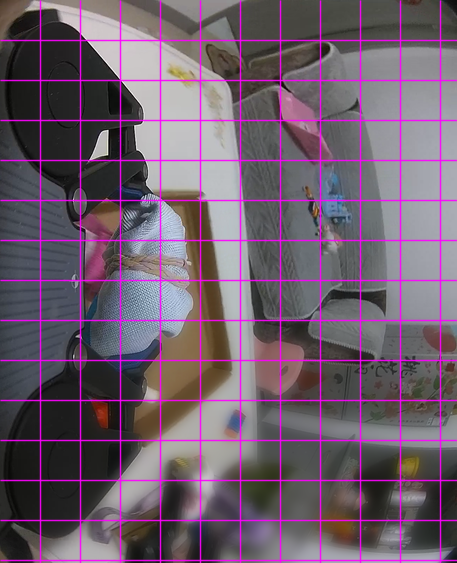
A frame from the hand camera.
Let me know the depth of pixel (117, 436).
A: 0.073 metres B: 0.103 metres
A
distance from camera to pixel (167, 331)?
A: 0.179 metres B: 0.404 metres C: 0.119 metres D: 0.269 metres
C
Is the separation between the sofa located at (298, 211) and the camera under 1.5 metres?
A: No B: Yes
B
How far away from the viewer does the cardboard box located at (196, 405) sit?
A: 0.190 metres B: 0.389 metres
B
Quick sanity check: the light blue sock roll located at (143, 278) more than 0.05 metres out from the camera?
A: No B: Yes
B
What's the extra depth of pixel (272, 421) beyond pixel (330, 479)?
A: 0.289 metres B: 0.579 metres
B
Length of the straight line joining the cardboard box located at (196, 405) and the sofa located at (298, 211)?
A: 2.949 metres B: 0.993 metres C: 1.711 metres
B
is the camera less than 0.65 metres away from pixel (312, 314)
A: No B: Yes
A
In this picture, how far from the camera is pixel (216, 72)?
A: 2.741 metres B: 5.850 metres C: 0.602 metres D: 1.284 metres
D
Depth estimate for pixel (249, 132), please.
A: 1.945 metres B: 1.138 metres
B
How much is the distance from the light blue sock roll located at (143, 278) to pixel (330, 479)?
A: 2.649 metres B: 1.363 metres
B
